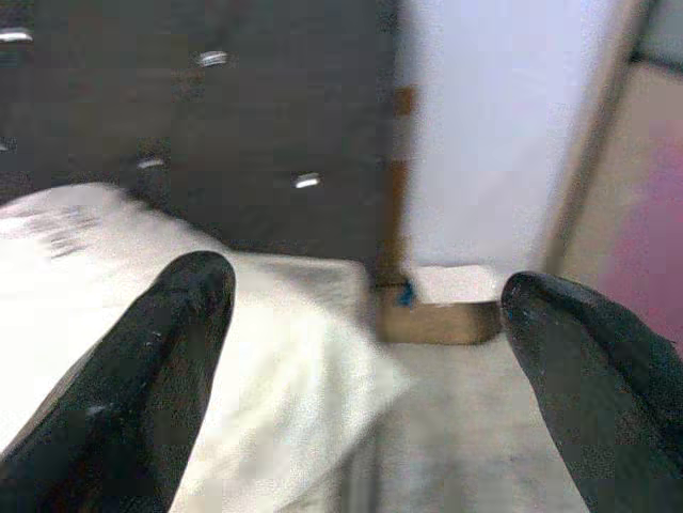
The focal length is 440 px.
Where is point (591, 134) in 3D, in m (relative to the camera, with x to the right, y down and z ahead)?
(0.584, -0.300, 1.031)

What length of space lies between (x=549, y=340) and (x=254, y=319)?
16.79 inches

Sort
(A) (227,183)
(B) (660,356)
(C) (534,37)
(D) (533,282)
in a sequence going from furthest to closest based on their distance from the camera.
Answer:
(C) (534,37) → (A) (227,183) → (D) (533,282) → (B) (660,356)

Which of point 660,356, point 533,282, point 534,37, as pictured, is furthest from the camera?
point 534,37

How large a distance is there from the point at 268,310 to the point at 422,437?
2.164 ft

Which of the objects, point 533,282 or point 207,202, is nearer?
point 533,282

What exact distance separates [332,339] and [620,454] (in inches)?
17.84

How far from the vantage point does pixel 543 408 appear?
87 mm

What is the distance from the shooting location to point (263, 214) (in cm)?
84.1

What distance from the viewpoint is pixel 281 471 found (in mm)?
449

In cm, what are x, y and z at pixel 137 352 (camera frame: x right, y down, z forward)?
(-3.1, 1.3, 6.4)

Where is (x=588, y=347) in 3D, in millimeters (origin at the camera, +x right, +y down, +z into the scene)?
(40, 14, 72)

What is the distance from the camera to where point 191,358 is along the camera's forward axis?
7.6 centimetres

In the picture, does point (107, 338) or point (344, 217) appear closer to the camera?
point (107, 338)

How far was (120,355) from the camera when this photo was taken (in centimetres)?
6.3

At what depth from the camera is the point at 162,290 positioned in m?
0.08

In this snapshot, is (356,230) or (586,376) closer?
(586,376)

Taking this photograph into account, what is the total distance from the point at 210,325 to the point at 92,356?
0.03 m

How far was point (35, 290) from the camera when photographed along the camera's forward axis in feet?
1.65

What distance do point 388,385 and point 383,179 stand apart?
401 mm

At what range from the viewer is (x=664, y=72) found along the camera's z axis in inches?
32.20

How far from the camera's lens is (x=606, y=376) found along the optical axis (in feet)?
0.22

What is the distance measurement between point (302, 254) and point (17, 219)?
462mm
